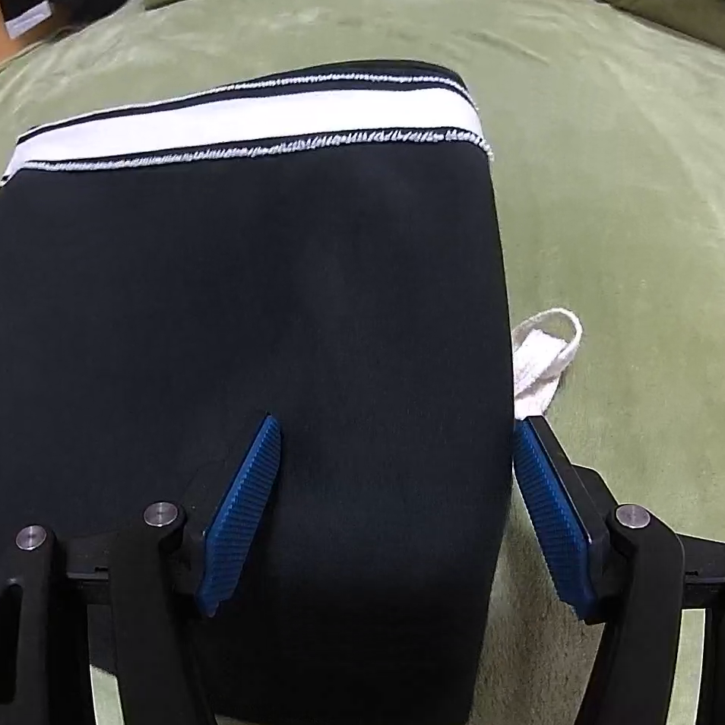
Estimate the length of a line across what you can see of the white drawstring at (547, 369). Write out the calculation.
Actual size ≈ 3.4 cm
Opposite edges: (546, 310), (549, 406)
Apparent size = √((549 - 546)² + (406 - 310)²) = 96 px
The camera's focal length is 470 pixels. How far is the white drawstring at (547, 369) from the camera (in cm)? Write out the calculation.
Depth = focal length × actual size / apparent size = 470 × 3.4 / 96 = 16.6 cm
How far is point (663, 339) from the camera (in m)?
0.18
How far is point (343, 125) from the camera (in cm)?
17.4
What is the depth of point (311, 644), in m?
0.09
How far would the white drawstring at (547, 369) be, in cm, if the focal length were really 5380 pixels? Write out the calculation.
Depth = focal length × actual size / apparent size = 5380 × 3.4 / 96 = 190.5 cm
